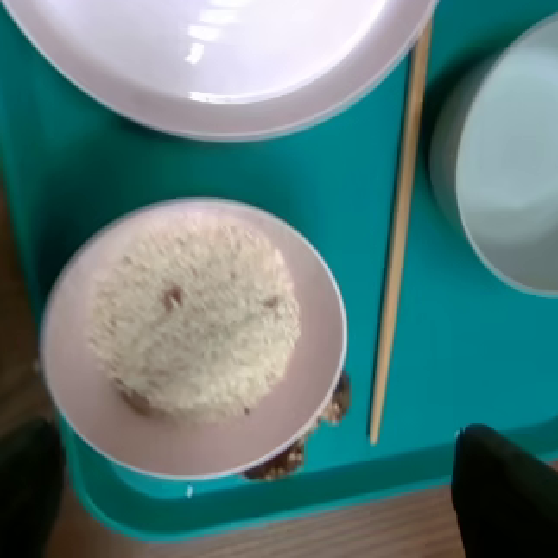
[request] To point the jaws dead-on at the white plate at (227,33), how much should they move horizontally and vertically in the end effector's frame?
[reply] 14 mm left, 50 mm up
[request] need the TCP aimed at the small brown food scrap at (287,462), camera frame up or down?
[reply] down
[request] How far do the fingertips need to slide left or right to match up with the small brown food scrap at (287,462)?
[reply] 13 mm right
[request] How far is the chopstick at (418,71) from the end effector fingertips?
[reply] 206 mm
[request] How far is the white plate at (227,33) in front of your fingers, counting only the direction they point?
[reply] 177 mm
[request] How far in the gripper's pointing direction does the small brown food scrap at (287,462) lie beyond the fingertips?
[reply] 120 mm
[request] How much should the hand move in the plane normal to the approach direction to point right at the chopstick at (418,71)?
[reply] 71 mm right, 33 mm up
